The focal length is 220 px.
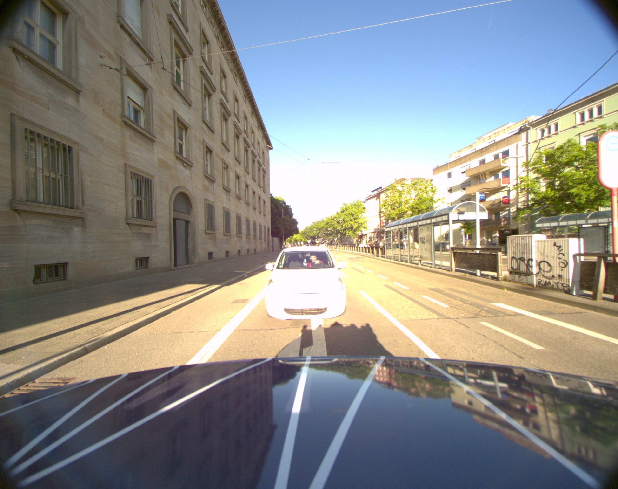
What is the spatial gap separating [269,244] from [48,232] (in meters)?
34.2

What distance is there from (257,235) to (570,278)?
95.3ft

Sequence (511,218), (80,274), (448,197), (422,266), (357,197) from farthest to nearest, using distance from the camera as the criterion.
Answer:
(357,197) → (448,197) → (511,218) → (422,266) → (80,274)

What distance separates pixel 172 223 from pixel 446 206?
4376cm

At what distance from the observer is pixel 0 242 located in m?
5.27

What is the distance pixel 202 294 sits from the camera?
7.41 m

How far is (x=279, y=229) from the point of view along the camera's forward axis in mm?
51454

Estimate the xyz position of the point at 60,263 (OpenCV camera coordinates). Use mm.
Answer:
(-7413, 550, 6515)

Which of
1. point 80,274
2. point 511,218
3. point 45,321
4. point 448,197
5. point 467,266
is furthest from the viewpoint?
point 448,197

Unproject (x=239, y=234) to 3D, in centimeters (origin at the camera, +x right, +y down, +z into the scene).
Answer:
(-721, -102, 2275)

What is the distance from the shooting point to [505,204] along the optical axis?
29.9m

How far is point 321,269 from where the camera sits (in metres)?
5.96

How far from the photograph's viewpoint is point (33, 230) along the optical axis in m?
5.91

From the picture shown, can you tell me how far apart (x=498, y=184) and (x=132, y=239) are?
40.4 meters

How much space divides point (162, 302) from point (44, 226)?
392 cm

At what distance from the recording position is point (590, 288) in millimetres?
4881

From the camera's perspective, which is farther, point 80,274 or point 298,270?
point 80,274

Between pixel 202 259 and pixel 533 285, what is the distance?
16267 mm

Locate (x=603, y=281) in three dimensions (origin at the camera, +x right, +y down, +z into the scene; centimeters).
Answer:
(619, 77, 461)

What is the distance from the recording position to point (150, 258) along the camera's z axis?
10.2 metres

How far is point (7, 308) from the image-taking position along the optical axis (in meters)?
5.34

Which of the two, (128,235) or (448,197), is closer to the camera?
(128,235)

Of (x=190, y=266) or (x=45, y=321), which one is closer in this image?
(x=45, y=321)
